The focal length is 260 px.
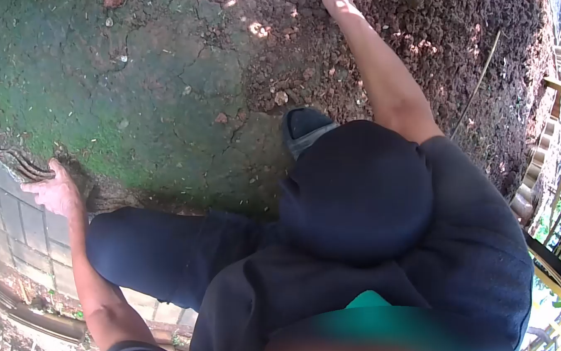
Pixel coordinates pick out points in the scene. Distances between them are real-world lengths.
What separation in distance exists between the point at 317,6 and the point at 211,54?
22.7 cm

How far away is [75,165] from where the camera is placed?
1.340ft

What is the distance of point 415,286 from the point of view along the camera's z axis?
132mm

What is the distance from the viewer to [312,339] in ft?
0.462

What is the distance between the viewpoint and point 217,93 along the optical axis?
424mm

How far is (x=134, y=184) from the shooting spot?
468 millimetres

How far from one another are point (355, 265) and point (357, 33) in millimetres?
317

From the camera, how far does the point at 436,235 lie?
150 mm

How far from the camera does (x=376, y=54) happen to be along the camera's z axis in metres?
0.307

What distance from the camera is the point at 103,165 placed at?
0.429 meters

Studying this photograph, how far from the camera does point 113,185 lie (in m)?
0.460

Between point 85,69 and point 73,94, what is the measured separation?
2.18 inches

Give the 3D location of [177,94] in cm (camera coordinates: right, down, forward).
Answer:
(-17.9, -13.6, 39.5)

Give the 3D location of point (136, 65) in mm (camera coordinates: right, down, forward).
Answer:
(-244, -175, 345)

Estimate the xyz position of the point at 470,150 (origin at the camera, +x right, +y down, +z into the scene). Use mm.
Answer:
(772, -82, 822)
